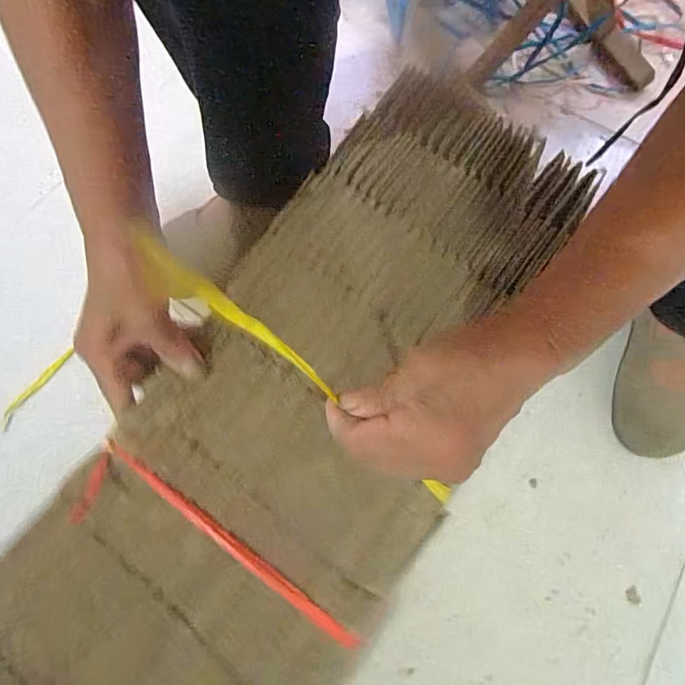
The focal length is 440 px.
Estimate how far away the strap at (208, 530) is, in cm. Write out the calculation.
Edges: (100, 454), (355, 648)
Physical size ~ 20.2 cm
Apparent size = sqrt((355 - 100)**2 + (648 - 454)**2) = 320 px
Distance = focal length * physical size / apparent size = 440 * 20.2 / 320 = 27.8 cm
